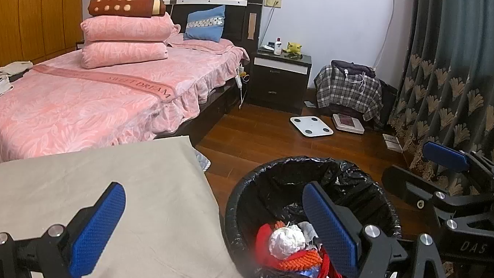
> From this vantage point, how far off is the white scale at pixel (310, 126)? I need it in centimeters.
Roughly 169.2 centimeters.
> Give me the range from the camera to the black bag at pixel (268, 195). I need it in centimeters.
Roughly 46.1 centimeters.
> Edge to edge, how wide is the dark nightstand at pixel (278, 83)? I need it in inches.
Roughly 19.5 inches.
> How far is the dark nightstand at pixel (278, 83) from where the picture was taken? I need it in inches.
Roughly 72.2 inches.
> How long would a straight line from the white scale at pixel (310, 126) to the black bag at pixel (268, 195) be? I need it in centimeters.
Roughly 140.3 centimeters.
